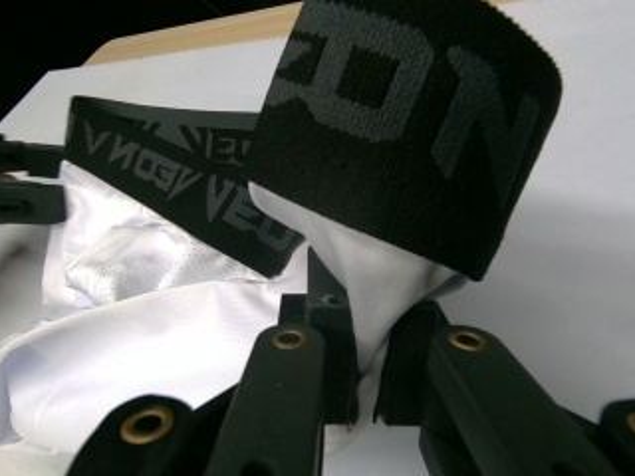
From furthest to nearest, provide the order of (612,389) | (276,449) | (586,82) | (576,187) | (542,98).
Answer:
(586,82)
(576,187)
(612,389)
(542,98)
(276,449)

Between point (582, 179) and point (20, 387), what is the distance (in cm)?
27.0

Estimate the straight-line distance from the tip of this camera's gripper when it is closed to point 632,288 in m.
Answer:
0.114

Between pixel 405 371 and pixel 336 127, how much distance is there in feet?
0.144

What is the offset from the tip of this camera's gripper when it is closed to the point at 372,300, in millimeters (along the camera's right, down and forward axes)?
(3, 5, -34)

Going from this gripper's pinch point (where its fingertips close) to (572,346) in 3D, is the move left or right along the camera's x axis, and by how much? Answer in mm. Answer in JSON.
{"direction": "right", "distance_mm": 83}

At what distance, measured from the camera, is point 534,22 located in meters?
0.257

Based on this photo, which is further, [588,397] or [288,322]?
[588,397]

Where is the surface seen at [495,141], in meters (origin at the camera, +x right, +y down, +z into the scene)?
(0.027, -0.015, 0.067)

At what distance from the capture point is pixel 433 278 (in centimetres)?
7.9

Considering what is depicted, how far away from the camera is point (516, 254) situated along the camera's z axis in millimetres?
179

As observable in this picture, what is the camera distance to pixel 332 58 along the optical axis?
0.212 ft

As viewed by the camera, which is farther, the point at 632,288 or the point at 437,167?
the point at 632,288

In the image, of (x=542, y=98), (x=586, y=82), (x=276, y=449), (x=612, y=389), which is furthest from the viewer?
(x=586, y=82)

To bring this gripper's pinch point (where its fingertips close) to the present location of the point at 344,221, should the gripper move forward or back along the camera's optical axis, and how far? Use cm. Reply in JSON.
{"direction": "back", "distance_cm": 4.4}

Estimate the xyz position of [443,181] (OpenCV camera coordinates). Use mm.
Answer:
(19, -9, 67)

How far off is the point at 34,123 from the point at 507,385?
0.586m

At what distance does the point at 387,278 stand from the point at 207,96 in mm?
331

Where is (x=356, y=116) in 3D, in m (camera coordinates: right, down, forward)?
(0.006, -0.018, 0.065)

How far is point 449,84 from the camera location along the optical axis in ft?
0.206

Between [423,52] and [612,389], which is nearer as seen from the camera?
[423,52]

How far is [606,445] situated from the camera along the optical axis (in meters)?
0.054

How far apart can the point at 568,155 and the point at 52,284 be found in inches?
11.15

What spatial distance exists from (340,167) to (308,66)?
0.016m

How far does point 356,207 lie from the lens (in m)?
0.068

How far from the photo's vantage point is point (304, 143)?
0.224ft

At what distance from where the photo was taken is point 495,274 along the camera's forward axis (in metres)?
0.178
